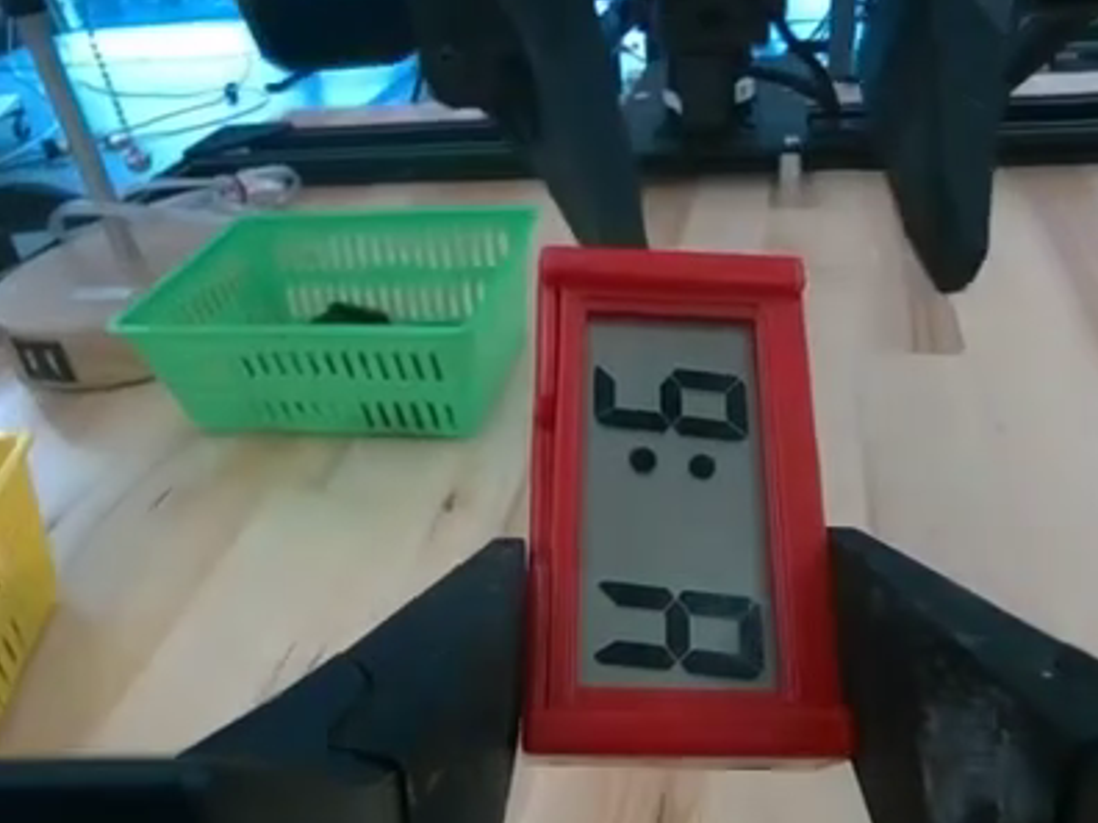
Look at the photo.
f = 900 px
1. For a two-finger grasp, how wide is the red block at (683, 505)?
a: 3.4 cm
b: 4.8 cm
a
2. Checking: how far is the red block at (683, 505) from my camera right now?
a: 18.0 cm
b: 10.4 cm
b
